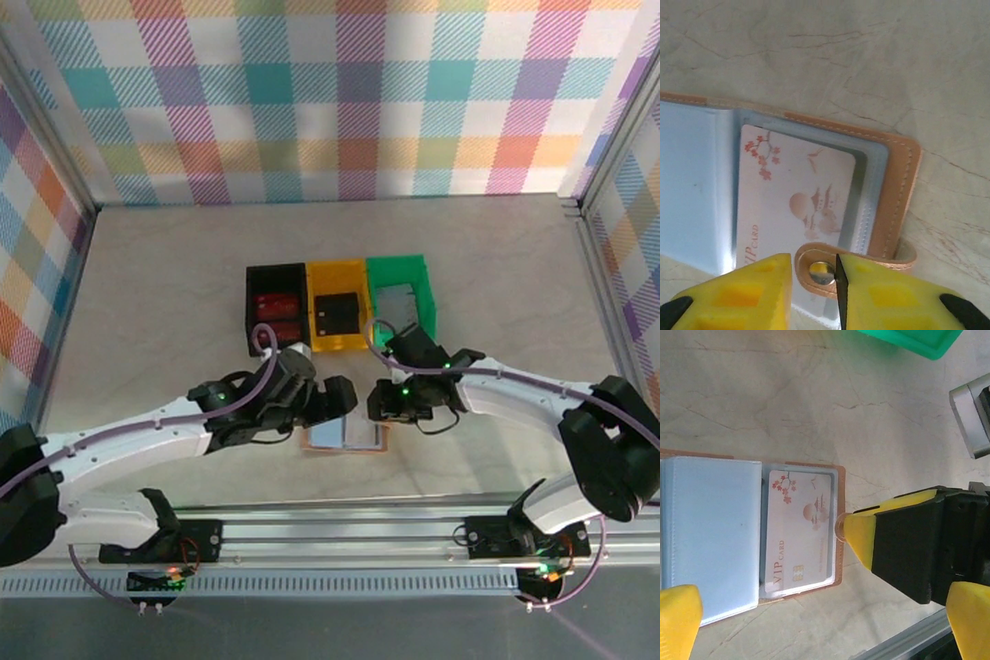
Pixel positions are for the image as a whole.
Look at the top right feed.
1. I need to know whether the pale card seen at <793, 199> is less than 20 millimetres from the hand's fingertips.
nope
